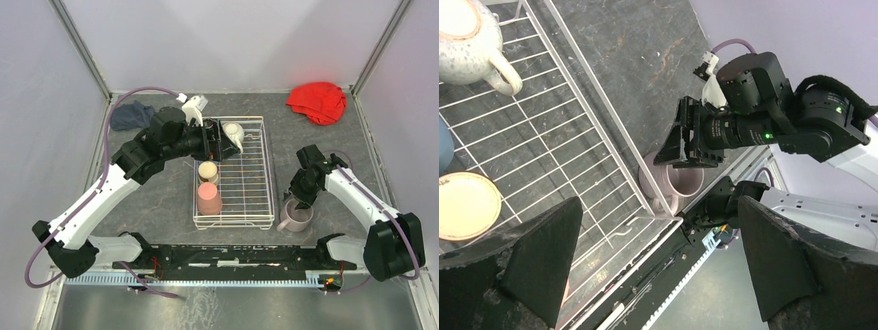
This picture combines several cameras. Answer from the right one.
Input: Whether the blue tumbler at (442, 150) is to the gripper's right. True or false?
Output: False.
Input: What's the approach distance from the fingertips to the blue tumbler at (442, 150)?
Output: Roughly 3.9 inches.
